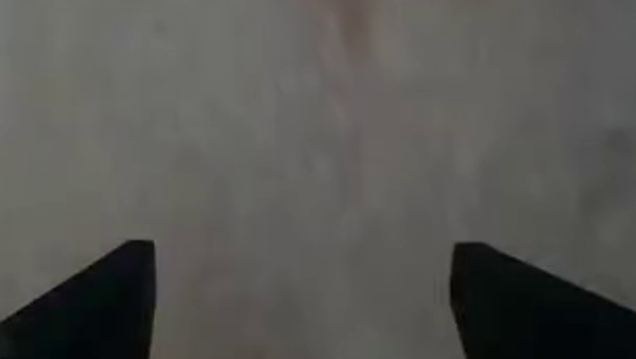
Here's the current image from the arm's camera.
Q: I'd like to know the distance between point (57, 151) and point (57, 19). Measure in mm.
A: 36 mm
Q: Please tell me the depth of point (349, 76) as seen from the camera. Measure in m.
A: 0.153 m
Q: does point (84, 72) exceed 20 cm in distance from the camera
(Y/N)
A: N
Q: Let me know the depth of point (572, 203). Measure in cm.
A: 14.0 cm
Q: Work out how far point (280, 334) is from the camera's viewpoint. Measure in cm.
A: 14.9 cm
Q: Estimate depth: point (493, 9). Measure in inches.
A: 5.8 in
